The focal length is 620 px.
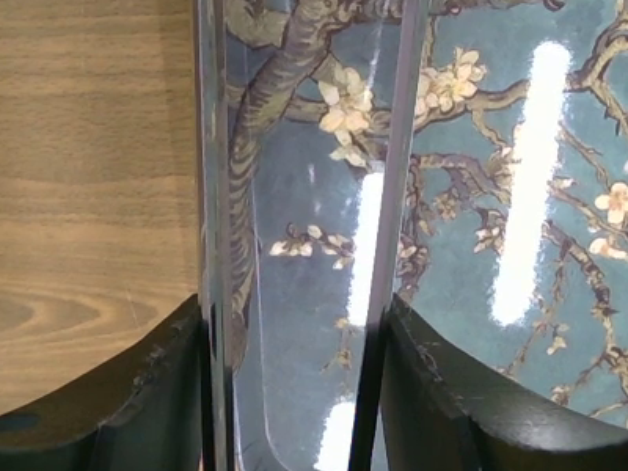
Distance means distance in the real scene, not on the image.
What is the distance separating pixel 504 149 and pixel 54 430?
0.180m

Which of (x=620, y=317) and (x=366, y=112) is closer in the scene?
(x=366, y=112)

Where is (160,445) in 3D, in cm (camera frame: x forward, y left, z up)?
(9.3, 2.3, -3.2)

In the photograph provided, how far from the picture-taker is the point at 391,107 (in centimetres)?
20.8

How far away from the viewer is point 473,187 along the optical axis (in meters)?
0.219

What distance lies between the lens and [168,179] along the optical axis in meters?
0.225

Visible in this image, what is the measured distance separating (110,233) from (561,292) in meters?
0.174

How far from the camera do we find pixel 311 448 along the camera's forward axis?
10.66 inches

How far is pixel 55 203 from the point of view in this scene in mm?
230

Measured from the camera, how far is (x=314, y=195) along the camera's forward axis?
221mm

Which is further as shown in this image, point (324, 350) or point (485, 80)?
point (324, 350)

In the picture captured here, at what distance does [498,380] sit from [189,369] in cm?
5.6

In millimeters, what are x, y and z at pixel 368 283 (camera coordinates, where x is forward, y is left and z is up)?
(234, -20, -18)

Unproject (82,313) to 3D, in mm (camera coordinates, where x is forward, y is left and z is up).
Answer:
(249, 95, -32)

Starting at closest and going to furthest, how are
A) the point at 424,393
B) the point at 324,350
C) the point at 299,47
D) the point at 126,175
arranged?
the point at 424,393 < the point at 299,47 < the point at 126,175 < the point at 324,350

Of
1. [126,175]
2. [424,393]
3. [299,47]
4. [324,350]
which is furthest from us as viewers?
[324,350]

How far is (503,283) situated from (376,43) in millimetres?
102

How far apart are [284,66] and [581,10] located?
0.096 meters

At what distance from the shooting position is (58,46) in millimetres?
207

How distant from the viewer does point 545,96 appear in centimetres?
20.5

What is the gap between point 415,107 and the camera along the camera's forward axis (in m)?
0.208

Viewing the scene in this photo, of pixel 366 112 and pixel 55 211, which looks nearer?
pixel 366 112

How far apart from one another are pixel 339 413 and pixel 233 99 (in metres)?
0.139
